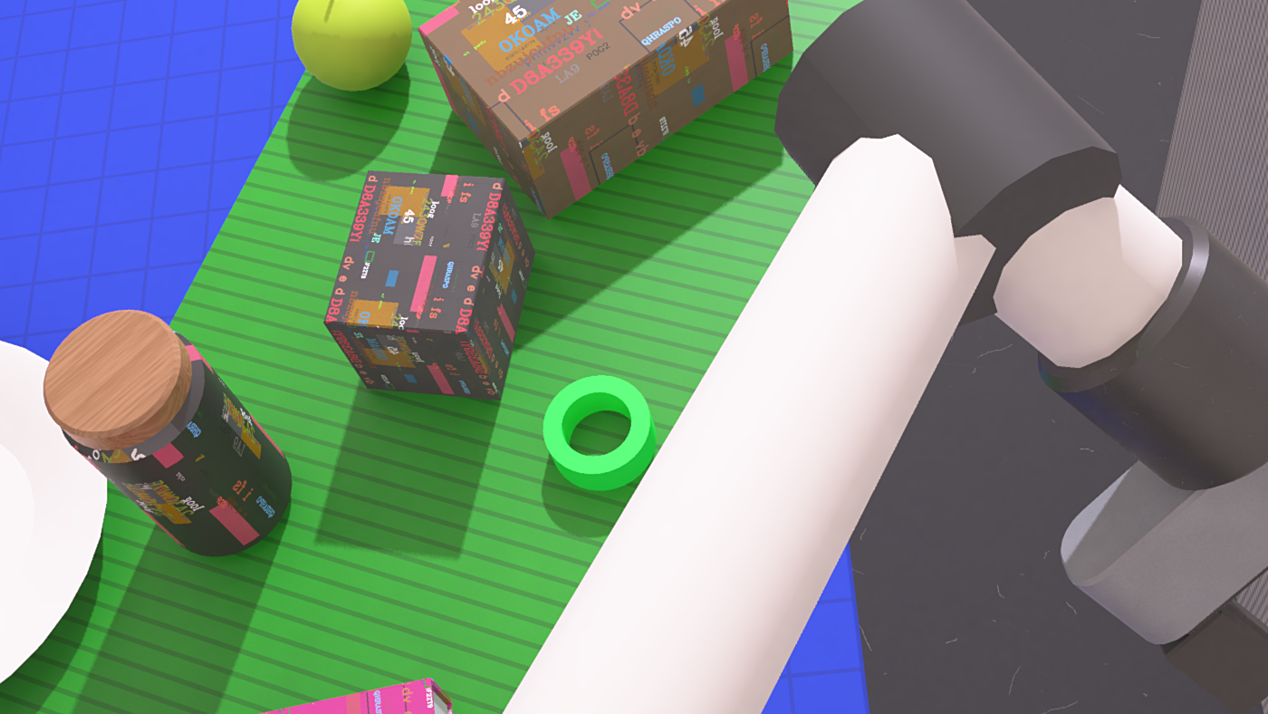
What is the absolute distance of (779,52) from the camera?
0.827 meters

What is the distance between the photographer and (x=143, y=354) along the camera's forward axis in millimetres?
652

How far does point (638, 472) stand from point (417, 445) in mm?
108

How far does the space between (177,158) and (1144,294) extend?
1.871 feet

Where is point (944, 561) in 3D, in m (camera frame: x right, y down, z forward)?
(0.303, 0.200, 1.593)

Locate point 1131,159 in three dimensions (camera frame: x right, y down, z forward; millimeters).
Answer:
(541, -214, 1771)

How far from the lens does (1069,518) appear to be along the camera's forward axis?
1593 mm

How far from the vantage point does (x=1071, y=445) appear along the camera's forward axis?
162.8cm

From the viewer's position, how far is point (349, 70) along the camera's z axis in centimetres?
83.1

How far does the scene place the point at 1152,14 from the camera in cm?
185.7

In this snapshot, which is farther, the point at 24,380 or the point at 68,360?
the point at 24,380

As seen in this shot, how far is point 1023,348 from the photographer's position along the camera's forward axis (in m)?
1.687

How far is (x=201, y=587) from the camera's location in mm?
746

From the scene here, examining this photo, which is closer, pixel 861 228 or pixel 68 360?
pixel 861 228

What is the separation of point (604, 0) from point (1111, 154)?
0.393 m

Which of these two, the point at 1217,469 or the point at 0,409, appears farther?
the point at 0,409

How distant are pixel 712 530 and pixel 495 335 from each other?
39.3 centimetres

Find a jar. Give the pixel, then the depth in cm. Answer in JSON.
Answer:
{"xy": [168, 432], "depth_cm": 65.4}
